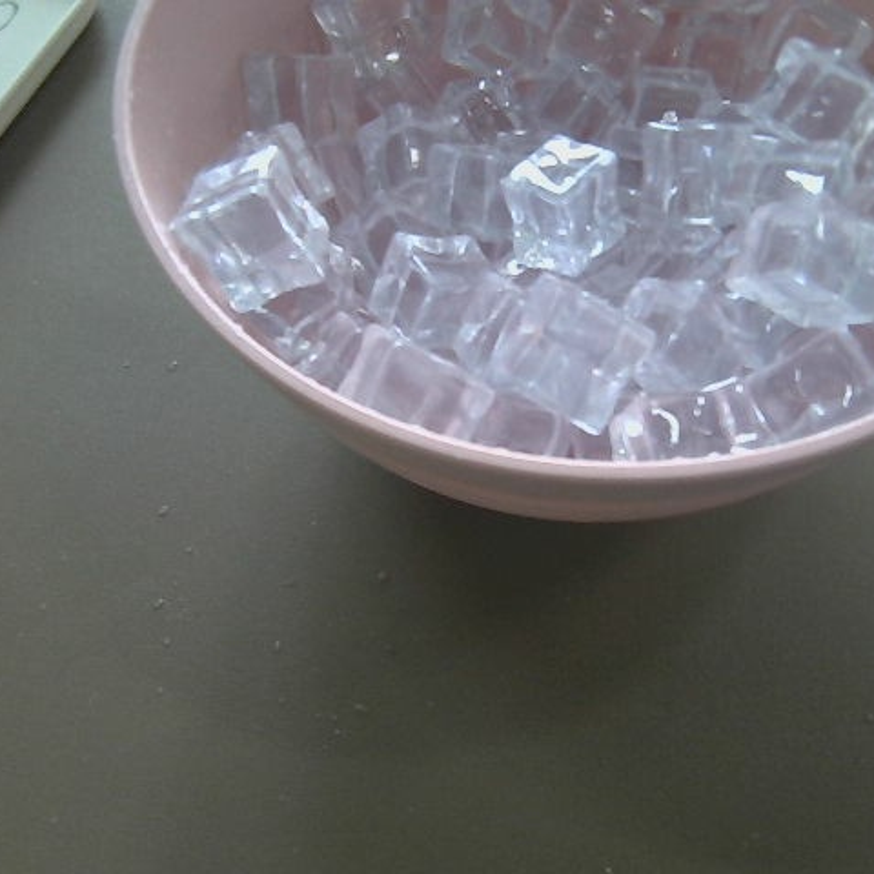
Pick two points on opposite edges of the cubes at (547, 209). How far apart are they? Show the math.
Physical size ≈ 2.8 cm
Opposite edges: (508, 214), (619, 201)
Size in pixels = sqrt((619 - 508)^2 + (214 - 201)^2) = 112 px
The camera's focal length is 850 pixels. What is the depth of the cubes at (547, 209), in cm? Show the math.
Depth = focal length * physical size / size in pixels = 850 * 2.8 / 112 = 21.2 cm
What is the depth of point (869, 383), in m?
0.168
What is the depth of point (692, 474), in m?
0.131
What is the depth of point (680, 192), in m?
0.211
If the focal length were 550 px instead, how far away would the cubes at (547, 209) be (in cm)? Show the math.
Depth = focal length * physical size / size in pixels = 550 * 2.8 / 112 = 13.8 cm
